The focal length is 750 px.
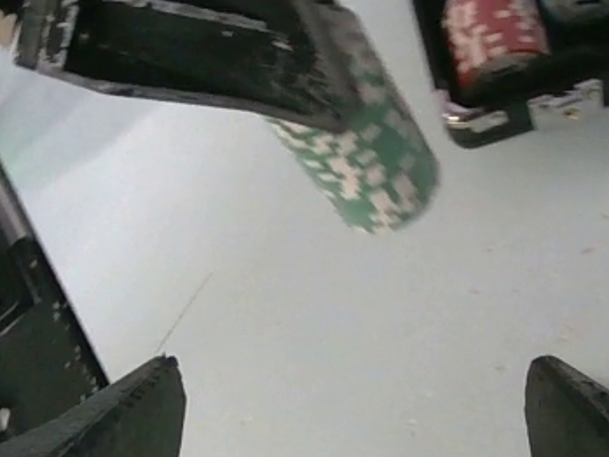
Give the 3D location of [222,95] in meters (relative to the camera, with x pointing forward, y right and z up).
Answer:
(0.198, -0.021, 0.034)

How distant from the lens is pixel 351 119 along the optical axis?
0.718 feet

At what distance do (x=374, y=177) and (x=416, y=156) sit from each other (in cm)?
1.7

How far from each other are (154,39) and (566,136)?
0.214 meters

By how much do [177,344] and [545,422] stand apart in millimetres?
272

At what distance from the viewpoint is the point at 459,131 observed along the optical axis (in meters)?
0.323

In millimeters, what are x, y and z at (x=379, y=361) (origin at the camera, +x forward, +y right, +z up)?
(333, 34, -60)

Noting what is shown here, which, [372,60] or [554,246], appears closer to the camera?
[372,60]

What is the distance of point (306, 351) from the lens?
34.8 cm

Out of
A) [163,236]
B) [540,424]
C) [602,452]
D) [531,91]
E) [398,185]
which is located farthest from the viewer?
[163,236]

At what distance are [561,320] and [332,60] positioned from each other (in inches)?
6.60

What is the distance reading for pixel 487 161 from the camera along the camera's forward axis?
0.347 m

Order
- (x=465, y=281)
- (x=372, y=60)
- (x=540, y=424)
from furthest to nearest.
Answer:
1. (x=465, y=281)
2. (x=372, y=60)
3. (x=540, y=424)

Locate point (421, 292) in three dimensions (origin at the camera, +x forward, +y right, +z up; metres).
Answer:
(0.337, 0.053, -0.029)

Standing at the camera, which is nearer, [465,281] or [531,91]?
[531,91]

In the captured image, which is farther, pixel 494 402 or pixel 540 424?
pixel 494 402

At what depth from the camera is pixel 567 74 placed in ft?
0.995

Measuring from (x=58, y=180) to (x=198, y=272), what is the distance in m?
0.116

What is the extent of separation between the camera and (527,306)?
31.6 centimetres

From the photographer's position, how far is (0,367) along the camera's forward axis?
410 millimetres

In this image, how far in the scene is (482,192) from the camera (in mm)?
342

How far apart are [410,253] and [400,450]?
0.089 metres

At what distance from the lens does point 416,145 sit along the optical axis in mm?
244
